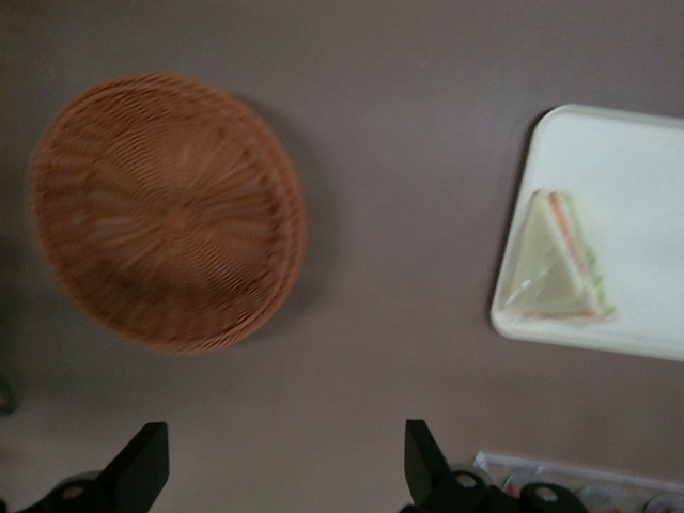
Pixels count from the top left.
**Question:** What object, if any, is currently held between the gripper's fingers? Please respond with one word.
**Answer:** Nothing

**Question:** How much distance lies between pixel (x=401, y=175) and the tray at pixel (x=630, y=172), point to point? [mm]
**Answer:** About 256 millimetres.

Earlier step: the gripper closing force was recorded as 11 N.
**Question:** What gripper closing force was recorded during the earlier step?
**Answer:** The recorded gripper closing force was 11 N.

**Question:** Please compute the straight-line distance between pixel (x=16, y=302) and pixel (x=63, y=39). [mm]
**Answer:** About 319 millimetres.

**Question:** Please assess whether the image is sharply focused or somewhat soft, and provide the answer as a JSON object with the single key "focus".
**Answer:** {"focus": "somewhat soft"}

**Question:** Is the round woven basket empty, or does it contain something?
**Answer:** The round woven basket is empty.

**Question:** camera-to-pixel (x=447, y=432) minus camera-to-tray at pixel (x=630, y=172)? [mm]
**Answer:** About 80 millimetres.

